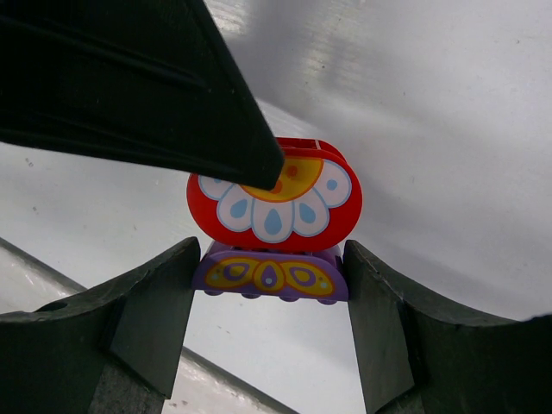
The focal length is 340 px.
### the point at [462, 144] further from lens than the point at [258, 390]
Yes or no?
no

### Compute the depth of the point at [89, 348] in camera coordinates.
0.066 meters

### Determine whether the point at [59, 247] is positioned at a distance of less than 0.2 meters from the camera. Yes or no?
no

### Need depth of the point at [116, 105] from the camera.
0.081 meters

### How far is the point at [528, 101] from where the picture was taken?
0.181 meters

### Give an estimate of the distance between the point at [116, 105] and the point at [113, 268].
0.237 meters

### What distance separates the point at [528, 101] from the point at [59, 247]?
0.359 meters

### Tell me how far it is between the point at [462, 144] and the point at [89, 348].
0.201 meters

